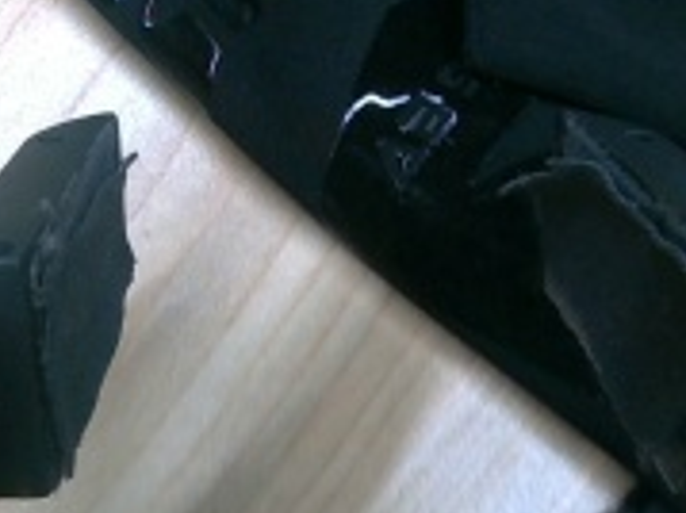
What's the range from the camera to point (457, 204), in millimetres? About 118 millimetres from the camera.
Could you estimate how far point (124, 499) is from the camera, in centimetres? Around 11.0 centimetres.
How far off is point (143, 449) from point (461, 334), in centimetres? roughly 4.9 centimetres
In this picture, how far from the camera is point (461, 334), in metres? Looks like 0.127 metres.
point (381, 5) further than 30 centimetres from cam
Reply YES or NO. NO
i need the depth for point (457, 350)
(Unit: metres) Maybe 0.127 metres.
